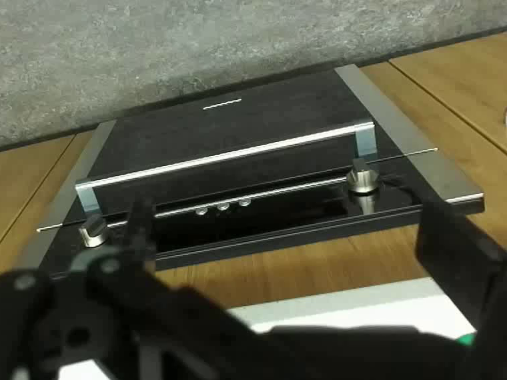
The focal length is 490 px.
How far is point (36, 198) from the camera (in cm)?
95.1
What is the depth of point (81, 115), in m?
1.356
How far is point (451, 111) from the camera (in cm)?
79.2
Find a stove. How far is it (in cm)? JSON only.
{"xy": [287, 163], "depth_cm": 70.6}
